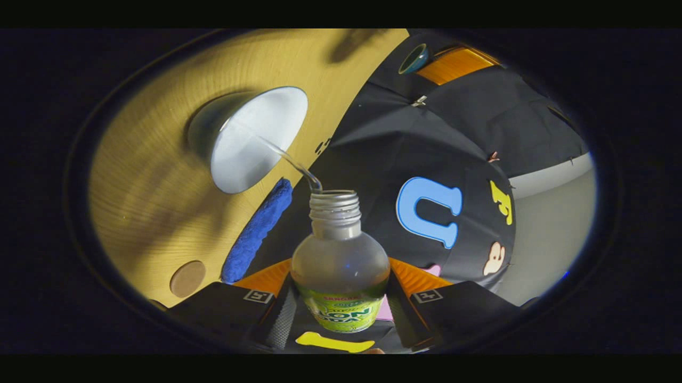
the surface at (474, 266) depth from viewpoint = 56.5 cm.
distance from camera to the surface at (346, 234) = 9.3 cm.
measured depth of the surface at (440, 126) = 52.5 cm.
